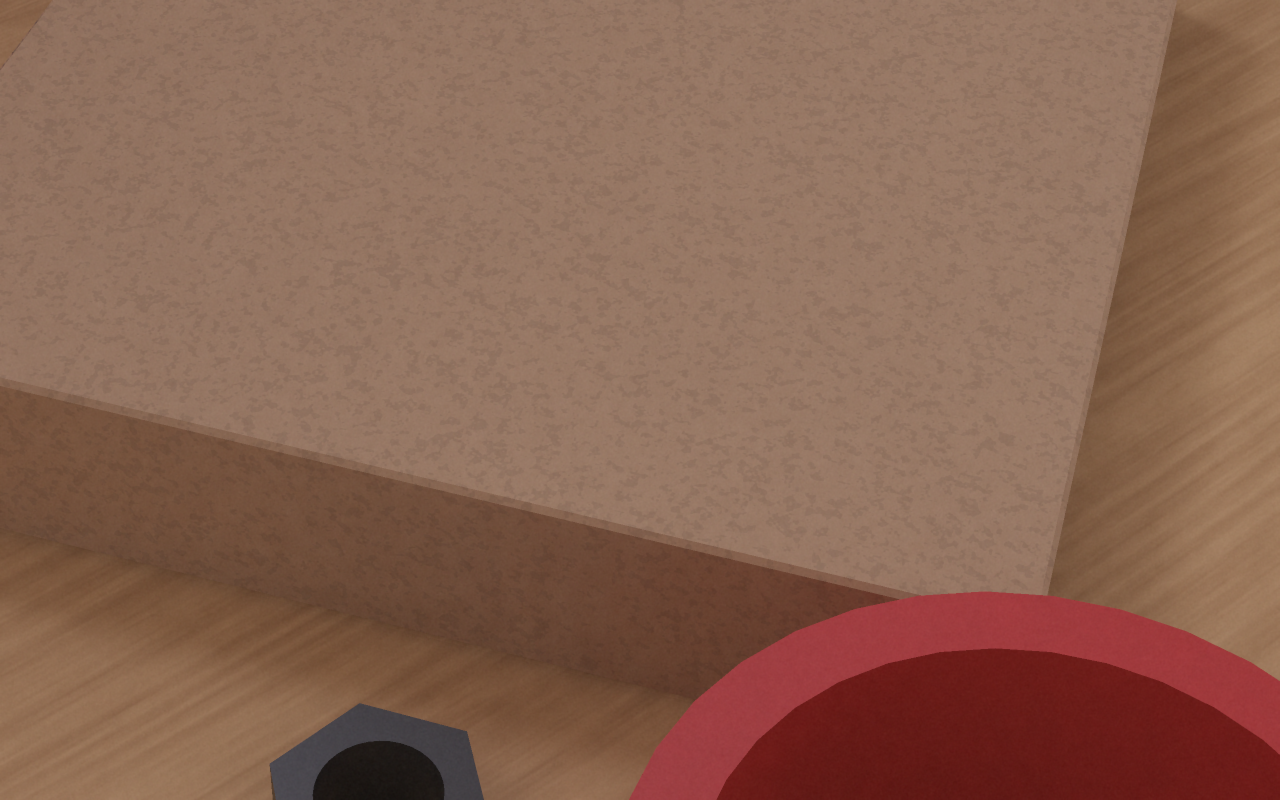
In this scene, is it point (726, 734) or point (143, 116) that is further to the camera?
point (143, 116)

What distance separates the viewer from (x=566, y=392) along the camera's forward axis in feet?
1.158

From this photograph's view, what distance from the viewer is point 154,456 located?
35.1 cm

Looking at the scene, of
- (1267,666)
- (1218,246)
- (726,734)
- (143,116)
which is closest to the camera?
(726,734)

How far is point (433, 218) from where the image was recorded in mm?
378

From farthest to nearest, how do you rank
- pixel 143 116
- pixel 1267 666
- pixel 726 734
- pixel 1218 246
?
pixel 1218 246
pixel 143 116
pixel 1267 666
pixel 726 734

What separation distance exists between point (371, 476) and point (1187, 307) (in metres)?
0.149

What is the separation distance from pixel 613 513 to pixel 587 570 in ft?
0.033

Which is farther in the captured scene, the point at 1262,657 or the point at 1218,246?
the point at 1218,246

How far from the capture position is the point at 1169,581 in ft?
1.233

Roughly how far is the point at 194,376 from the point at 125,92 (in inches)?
2.54

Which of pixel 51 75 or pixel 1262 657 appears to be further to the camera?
pixel 51 75

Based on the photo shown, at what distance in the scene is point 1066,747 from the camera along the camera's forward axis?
0.313 metres

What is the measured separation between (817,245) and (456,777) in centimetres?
10.0

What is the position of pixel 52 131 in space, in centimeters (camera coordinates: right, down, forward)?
(-8.9, -4.1, 38.8)

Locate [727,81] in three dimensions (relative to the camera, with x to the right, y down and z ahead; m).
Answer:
(0.014, -0.050, 0.404)

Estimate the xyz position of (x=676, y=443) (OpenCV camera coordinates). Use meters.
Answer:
(0.005, 0.006, 0.347)

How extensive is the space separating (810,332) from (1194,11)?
0.152 m

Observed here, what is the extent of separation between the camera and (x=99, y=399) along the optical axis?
0.348 metres

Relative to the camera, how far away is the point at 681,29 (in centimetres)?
41.4

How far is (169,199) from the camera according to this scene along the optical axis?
0.378 meters

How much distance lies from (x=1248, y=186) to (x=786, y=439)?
133 mm

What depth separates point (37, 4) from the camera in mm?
463
